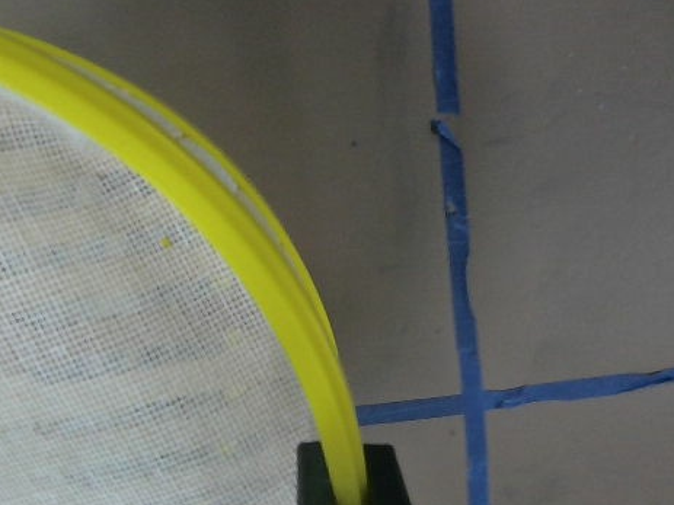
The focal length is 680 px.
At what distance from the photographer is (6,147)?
0.530 feet

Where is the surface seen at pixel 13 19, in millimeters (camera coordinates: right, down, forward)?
(-139, -101, 283)

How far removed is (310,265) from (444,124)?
8.7 cm

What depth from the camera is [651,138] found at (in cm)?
30.9

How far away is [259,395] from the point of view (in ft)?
0.57

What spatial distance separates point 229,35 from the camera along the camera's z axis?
11.40 inches

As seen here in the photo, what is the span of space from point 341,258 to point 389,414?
0.257ft

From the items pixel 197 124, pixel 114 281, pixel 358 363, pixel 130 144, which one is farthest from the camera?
pixel 358 363

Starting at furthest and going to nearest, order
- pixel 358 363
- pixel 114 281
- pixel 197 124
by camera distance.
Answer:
pixel 358 363
pixel 197 124
pixel 114 281

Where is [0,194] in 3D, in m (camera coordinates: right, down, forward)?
(-0.085, -0.015, 0.166)

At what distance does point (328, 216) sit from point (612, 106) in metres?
0.13

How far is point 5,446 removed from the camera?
0.18 metres

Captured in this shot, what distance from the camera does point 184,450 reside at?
0.18 metres

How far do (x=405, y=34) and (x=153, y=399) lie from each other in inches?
7.59

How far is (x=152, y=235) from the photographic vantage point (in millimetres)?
168

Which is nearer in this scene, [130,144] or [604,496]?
[130,144]

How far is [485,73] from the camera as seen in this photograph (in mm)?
299

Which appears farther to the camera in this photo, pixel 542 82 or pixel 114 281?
pixel 542 82

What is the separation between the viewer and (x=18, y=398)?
7.14 inches

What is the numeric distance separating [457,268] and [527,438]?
0.09 m

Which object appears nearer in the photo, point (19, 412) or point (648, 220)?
point (19, 412)

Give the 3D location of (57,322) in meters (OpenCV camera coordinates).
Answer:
(-0.074, 0.019, 0.177)

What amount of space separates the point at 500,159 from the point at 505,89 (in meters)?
0.03
